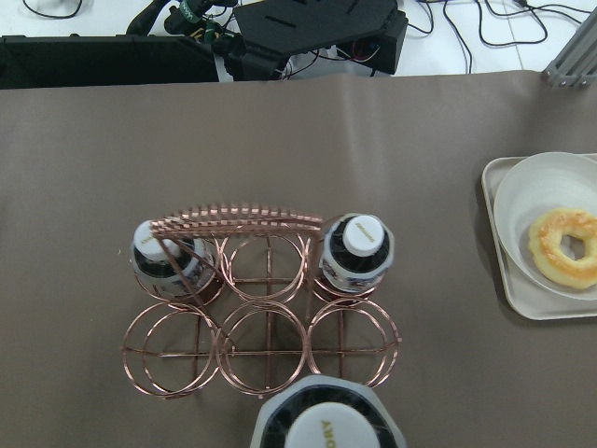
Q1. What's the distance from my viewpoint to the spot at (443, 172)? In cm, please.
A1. Maybe 59.7 centimetres.

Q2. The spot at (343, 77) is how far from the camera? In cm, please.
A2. It's roughly 65.0 centimetres from the lens.

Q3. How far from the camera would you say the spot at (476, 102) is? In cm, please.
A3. It's roughly 63.9 centimetres from the lens.

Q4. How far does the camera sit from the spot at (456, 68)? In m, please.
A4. The camera is 0.790 metres from the spot at (456, 68).

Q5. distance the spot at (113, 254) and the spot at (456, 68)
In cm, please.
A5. ~65.9 centimetres

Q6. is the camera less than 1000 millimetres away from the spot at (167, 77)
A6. yes

